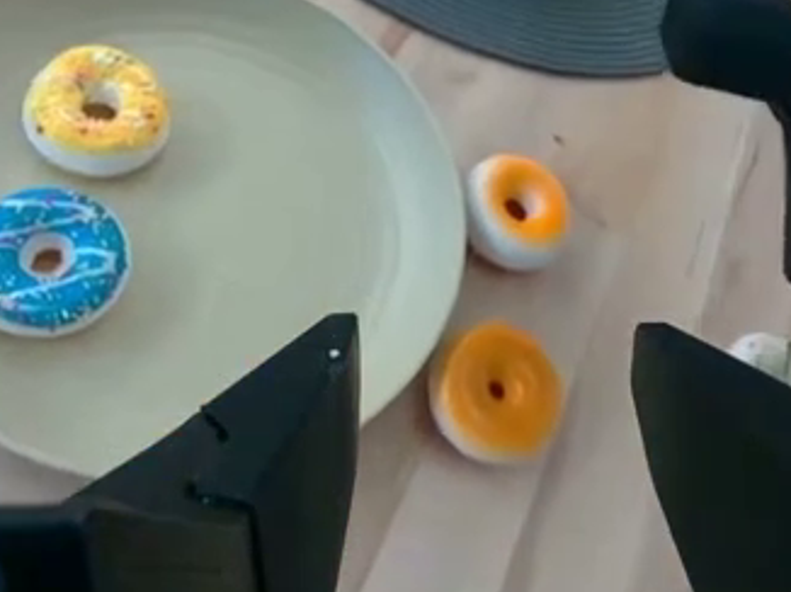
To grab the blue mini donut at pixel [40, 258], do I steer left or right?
Should be left.

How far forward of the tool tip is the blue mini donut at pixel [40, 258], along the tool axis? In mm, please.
128 mm in the pointing direction.

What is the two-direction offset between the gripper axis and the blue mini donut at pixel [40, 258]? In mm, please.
Move 134 mm to the left and 40 mm down.

